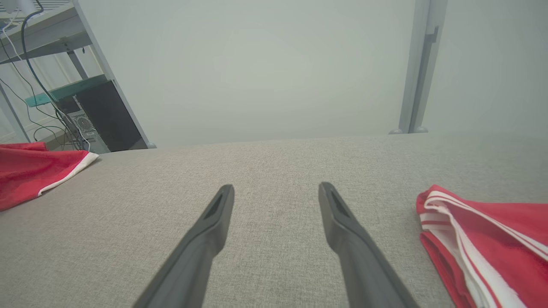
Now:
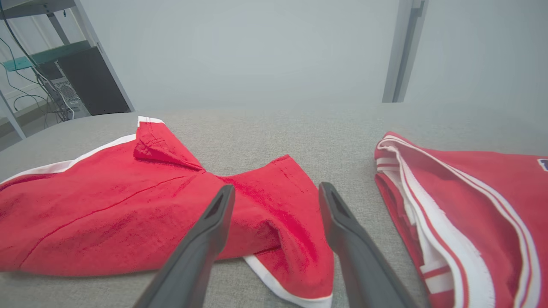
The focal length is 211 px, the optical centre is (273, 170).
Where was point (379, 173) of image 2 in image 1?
[425, 233]
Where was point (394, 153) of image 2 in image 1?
[446, 216]
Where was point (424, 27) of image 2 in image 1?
[438, 53]
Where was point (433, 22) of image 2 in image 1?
[447, 47]
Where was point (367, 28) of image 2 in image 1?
[379, 56]
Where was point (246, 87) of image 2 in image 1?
[258, 117]
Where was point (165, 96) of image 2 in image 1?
[179, 127]
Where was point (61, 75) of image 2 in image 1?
[78, 108]
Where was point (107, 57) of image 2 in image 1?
[123, 92]
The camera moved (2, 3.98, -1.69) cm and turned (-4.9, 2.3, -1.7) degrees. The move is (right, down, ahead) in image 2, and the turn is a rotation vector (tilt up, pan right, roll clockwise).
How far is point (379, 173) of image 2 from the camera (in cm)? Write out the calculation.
In image 1: (425, 233)
Lens distortion: small
Without the rotation = (425, 233) rotated by (4.9, -2.3, 1.7) degrees = (408, 216)
Disparity in y = 216 - 173 = 43 px
Pixels from centre = 216 - 170 = 46 px
Depth = (focal length * move down - pixels from centre * move ahead) / disparity = (211 * 3.98 - 46 * (-1.69)) / 43 = (839.78 - (-77.74)) / 43 = 917.52 / 43 = 21.3 cm
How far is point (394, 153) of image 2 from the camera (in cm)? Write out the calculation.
In image 1: (446, 216)
Lens distortion: small
Without the rotation = (446, 216) rotated by (4.9, -2.3, 1.7) degrees = (429, 201)
Disparity in y = 201 - 153 = 48 px
Pixels from centre = 201 - 170 = 31 px
Depth = (focal length * move down - pixels from centre * move ahead) / disparity = (211 * 3.98 - 31 * (-1.69)) / 48 = (839.78 - (-52.39)) / 48 = 892.17 / 48 = 18.6 cm
